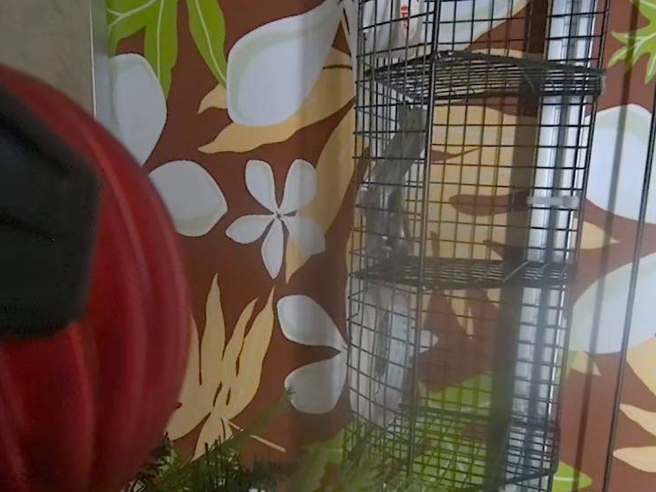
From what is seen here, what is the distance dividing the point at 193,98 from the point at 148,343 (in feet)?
1.690

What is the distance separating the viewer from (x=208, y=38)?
1.792ft

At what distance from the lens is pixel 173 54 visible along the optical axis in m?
0.560

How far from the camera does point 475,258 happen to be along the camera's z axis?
1.534ft

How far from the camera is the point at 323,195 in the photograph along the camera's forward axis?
0.518 meters

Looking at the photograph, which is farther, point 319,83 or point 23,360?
point 319,83

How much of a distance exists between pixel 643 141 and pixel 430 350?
0.690 ft

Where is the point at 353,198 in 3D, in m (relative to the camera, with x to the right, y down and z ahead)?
(0.023, -0.035, 0.509)

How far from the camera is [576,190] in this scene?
410 mm

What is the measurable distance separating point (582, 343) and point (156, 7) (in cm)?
45.0

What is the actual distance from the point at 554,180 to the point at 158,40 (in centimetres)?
36.5

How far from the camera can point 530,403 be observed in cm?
43.0

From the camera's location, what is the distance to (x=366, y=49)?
0.479 metres

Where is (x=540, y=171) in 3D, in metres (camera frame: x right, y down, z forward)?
(0.147, -0.046, 0.419)

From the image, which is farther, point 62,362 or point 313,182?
point 313,182

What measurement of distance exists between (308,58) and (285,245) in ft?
0.480

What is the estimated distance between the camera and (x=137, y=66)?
57.6 centimetres

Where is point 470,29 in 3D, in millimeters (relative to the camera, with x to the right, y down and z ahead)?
(105, -146, 458)

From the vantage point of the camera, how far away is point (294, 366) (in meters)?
0.543

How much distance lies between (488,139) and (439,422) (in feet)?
0.709
